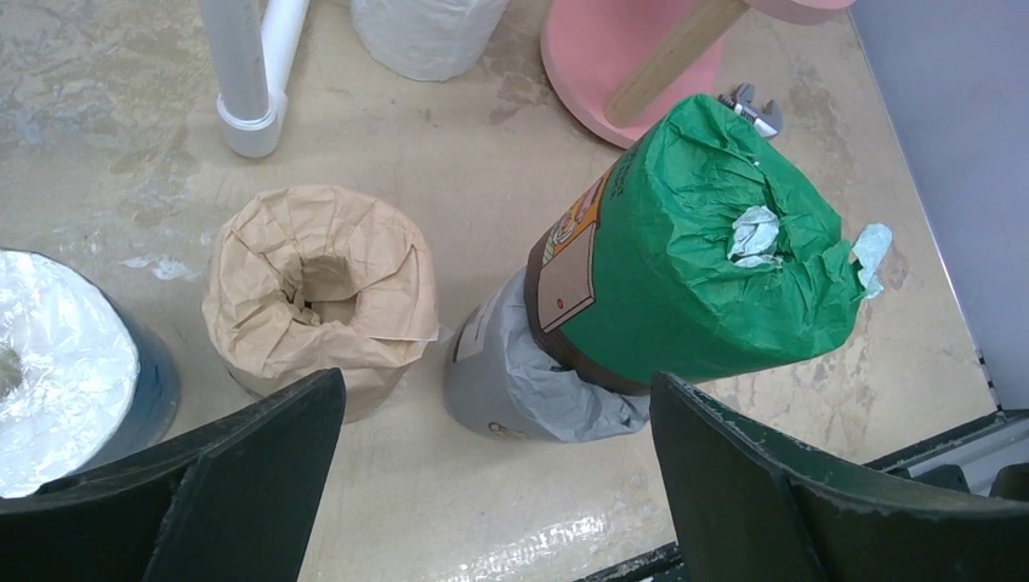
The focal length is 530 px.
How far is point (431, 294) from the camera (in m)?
0.254
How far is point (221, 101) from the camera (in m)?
0.314
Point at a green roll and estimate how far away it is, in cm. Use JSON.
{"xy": [648, 303], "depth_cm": 19.9}
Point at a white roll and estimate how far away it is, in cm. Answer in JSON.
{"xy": [422, 35], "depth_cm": 38.1}
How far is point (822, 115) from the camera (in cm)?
63.3
